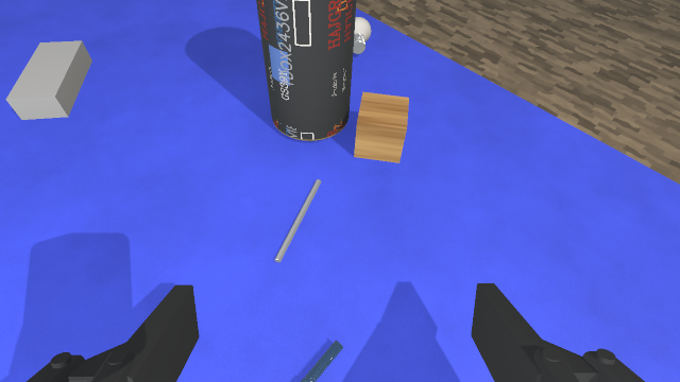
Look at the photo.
Range to the bulb near <360, 34>?
1. 0.81 metres
2. 0.51 metres
3. 0.32 metres
3. 0.32 metres
Range to the can near <308, 64>?
1. 0.14 metres
2. 0.21 metres
2. 0.21 metres
Range to the surface at <377, 31>?
1. 1.64 metres
2. 0.76 metres
3. 0.35 metres
3. 0.35 metres
